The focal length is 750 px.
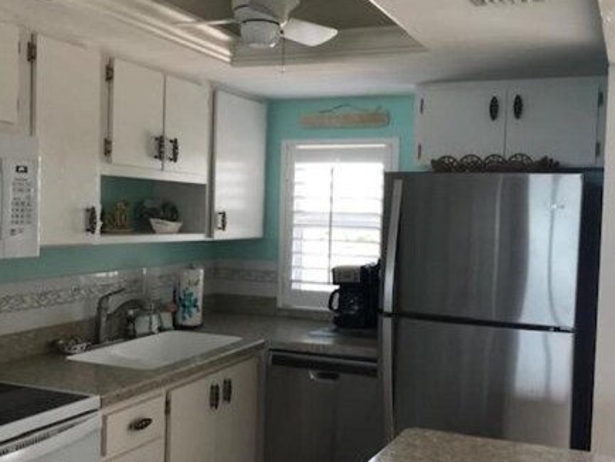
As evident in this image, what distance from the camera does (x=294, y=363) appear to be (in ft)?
11.1

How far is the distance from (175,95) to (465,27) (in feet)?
4.65

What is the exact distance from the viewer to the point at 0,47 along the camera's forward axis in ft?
8.03

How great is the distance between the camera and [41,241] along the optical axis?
2.66 metres

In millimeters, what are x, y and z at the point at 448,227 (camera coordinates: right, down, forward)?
(542, -13, 2891)

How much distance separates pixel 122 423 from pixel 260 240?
1.84m

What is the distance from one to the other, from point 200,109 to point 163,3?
3.04 feet

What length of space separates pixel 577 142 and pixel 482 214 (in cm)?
67

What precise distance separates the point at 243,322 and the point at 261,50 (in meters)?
1.46

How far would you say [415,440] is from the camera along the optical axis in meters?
1.85

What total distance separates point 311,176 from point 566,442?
6.41 feet

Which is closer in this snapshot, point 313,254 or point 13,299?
point 13,299

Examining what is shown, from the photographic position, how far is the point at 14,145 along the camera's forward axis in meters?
2.34

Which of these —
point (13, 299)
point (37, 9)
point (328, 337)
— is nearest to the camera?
point (37, 9)

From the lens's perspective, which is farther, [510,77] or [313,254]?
[313,254]

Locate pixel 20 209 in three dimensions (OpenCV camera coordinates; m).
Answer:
(-0.89, -0.07, 2.36)

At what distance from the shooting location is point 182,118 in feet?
11.2

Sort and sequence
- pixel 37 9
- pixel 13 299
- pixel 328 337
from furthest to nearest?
pixel 328 337 → pixel 13 299 → pixel 37 9

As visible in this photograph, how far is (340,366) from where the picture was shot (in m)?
3.28

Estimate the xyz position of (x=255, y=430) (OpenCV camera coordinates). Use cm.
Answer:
(-24, 92, 343)

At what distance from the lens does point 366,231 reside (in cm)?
393

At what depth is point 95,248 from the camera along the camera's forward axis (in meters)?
3.37

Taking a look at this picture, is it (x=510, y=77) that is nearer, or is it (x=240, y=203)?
(x=510, y=77)
